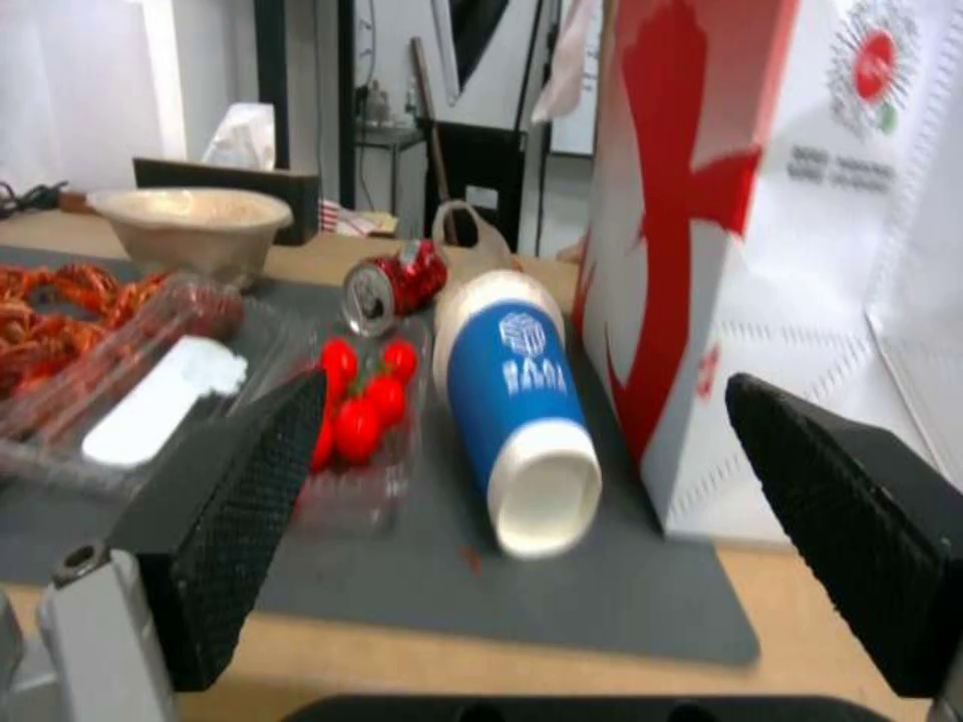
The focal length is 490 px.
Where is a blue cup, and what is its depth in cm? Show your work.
Pixel: (503, 374)
Edges: (459, 428), (578, 398)
Apparent size = √((578 − 459)² + (428 − 398)²) = 123 px
Actual size ≈ 7.1 cm
Distance from the camera = focal length × actual size / apparent size = 490 × 7.1 / 123 = 28.3 cm
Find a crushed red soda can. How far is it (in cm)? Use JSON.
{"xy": [386, 287], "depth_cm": 45.6}
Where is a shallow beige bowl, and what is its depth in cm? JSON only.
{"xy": [209, 232], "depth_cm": 45.7}
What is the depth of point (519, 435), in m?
0.236
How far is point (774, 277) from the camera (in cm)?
23.2
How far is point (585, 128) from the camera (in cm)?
225.4
